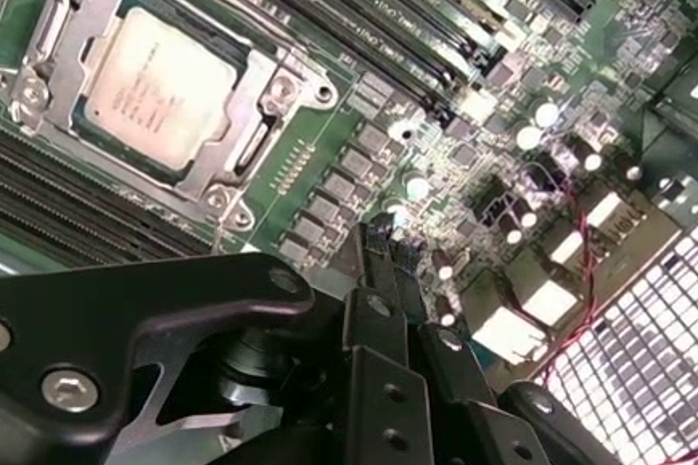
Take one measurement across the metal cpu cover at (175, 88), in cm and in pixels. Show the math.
Real span ≈ 8.3 cm
Endpoints: (44, 7), (271, 148)
Span in pixels = √((271 − 44)² + (148 − 7)²) = 267 px
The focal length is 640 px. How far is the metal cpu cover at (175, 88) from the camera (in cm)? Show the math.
Distance from the camera = focal length × real span / span in pixels = 640 × 8.3 / 267 = 19.9 cm
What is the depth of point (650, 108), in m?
0.219
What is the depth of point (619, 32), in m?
0.206
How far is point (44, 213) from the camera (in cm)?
23.7
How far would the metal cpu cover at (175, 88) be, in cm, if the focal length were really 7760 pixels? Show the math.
Distance from the camera = focal length × real span / span in pixels = 7760 × 8.3 / 267 = 241.2 cm
